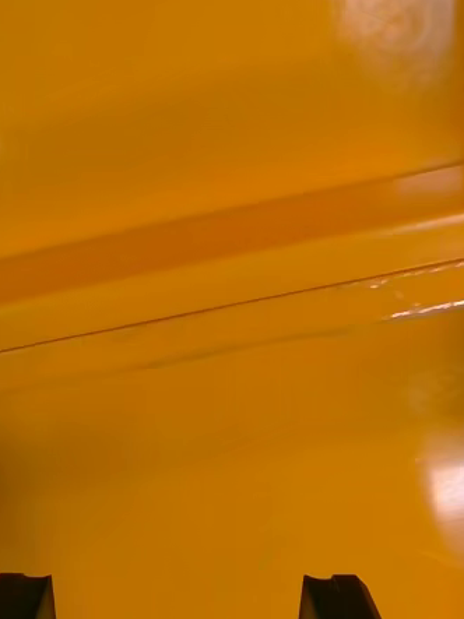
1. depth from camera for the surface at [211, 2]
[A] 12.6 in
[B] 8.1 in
B
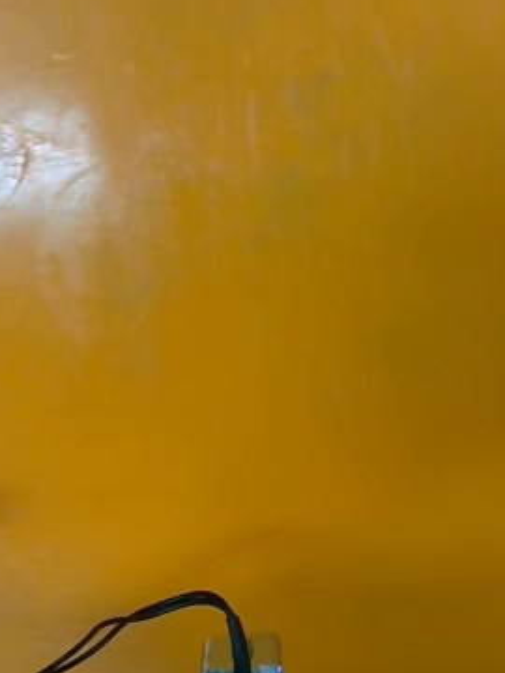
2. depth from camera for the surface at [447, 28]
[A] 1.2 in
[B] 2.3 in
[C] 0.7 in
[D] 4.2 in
D
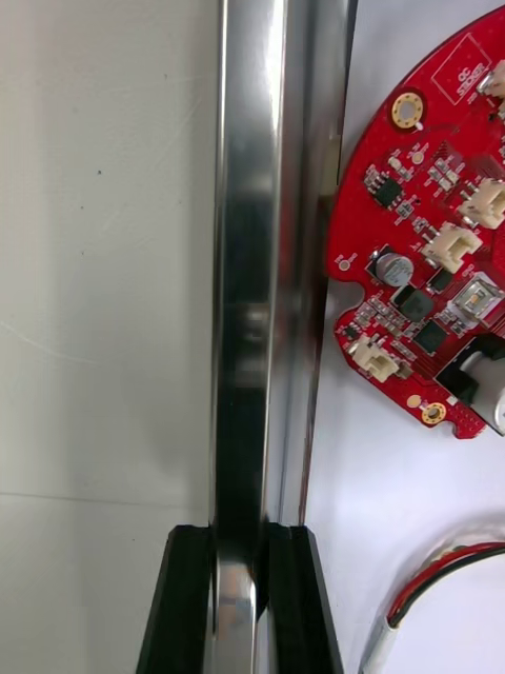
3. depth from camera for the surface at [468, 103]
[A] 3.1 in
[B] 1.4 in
A
